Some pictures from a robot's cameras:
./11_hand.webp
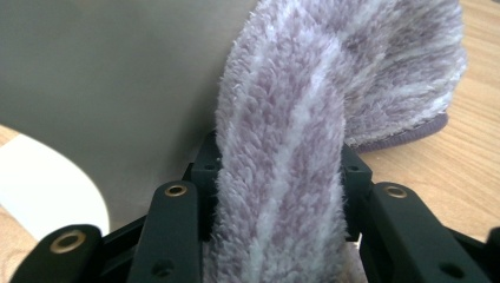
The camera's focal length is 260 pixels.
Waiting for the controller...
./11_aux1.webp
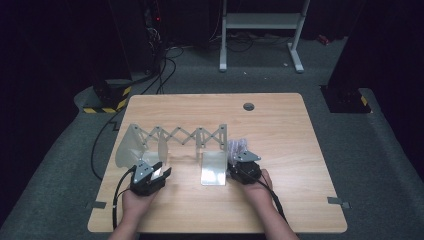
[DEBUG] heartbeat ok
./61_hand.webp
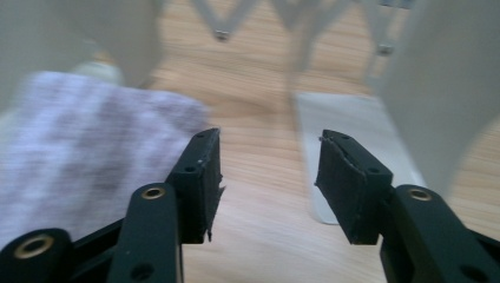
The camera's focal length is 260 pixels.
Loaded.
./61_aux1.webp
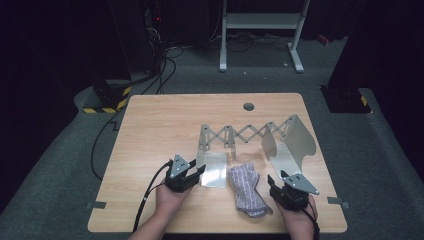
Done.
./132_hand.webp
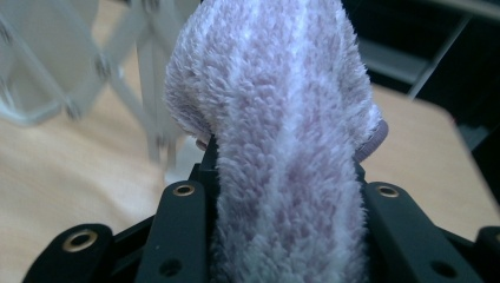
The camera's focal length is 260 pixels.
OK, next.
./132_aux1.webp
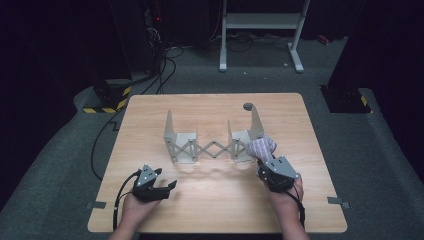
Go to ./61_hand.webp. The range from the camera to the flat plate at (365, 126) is 23.0 centimeters.
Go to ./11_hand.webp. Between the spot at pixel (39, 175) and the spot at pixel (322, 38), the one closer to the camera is the spot at pixel (322, 38).
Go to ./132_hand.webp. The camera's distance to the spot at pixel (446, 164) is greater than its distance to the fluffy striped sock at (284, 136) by 26.0 centimeters.
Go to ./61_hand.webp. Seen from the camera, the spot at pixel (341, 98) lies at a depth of 25.6 centimeters.
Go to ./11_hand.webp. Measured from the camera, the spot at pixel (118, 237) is 6.4 centimeters away.
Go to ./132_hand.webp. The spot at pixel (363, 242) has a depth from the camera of 6.6 centimeters.
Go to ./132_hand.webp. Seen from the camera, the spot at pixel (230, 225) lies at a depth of 6.8 centimeters.
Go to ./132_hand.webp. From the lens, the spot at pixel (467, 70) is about 153.9 centimeters away.
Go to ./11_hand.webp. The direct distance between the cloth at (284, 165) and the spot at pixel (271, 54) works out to 3.1 centimeters.
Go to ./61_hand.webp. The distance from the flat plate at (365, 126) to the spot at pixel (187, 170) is 19.8 centimeters.
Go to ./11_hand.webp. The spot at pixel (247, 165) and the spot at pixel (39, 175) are 10.8 centimeters apart.
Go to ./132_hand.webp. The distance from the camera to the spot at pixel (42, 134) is 23.5 centimeters.
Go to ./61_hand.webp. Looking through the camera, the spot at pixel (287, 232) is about 16.1 centimeters away.
